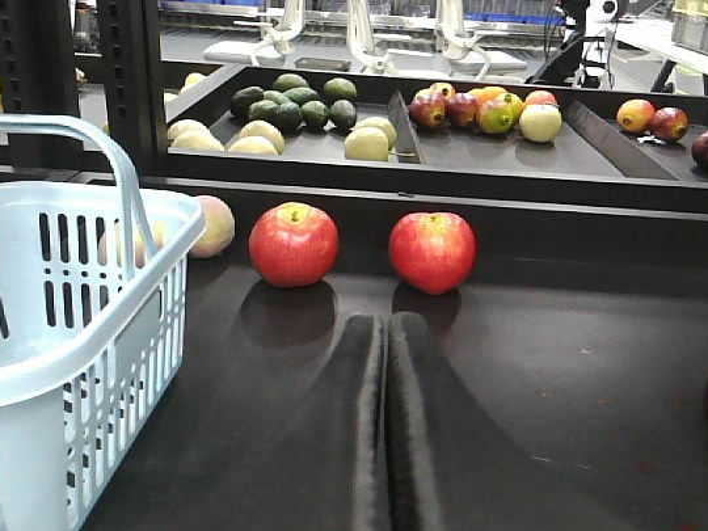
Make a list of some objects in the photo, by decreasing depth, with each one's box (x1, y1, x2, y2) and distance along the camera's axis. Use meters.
red apple: [522, 90, 557, 108], 1.492 m
dark red apple: [446, 93, 479, 127], 1.402 m
dark red apple: [648, 106, 688, 143], 1.378 m
dark red apple: [409, 92, 446, 130], 1.365 m
yellow-green fruit: [353, 117, 397, 149], 1.138 m
yellow-green fruit: [237, 121, 285, 153], 1.067 m
yellow-green fruit: [345, 127, 389, 161], 1.057 m
yellow-green fruit: [228, 135, 278, 155], 0.986 m
yellow-green fruit: [172, 130, 224, 151], 0.977 m
red apple: [389, 212, 476, 295], 0.697 m
red apple: [248, 202, 338, 287], 0.688 m

